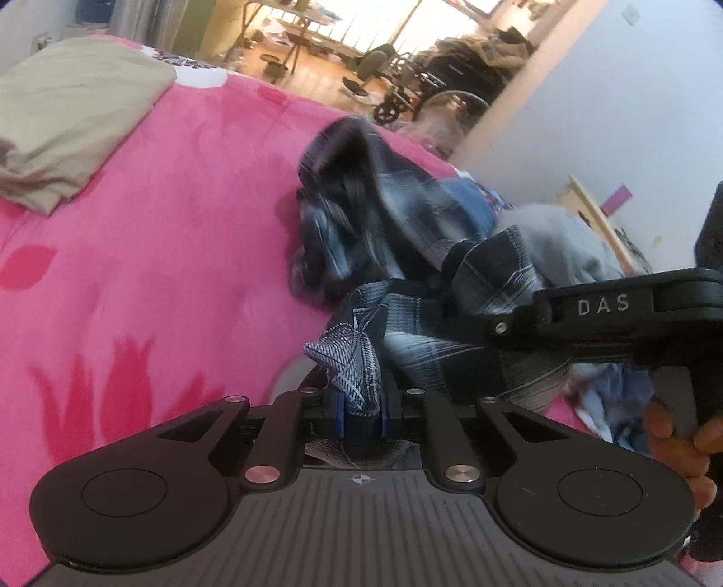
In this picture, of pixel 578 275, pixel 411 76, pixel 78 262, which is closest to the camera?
pixel 78 262

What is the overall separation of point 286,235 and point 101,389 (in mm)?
193

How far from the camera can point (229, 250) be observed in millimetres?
246

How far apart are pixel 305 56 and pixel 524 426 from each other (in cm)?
276.2

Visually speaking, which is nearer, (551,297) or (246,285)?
(551,297)

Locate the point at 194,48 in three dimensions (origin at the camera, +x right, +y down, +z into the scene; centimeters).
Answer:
(-83.2, -123.7, 117.9)

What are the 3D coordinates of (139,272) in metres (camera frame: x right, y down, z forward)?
(-0.155, -0.018, 0.198)

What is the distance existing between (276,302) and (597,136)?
1597mm

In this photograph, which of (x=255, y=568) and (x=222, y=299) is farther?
(x=222, y=299)

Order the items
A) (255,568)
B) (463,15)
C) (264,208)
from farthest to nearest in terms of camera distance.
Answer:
1. (463,15)
2. (264,208)
3. (255,568)

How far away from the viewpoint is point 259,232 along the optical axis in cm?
27.0

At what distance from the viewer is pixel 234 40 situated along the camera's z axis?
1.484 m

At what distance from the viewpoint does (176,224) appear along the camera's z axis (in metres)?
0.235

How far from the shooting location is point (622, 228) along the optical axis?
45.07 inches

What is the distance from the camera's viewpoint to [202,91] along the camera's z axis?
0.346m

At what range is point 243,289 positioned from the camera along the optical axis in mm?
234

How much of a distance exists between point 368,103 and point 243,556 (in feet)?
7.094

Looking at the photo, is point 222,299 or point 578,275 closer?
point 222,299

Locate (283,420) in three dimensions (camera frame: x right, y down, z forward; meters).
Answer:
(-0.021, 0.031, 0.083)

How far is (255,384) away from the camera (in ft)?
0.655

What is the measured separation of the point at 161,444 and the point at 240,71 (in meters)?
2.024

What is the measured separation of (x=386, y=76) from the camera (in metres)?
1.686

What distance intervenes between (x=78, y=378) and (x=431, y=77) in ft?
6.319
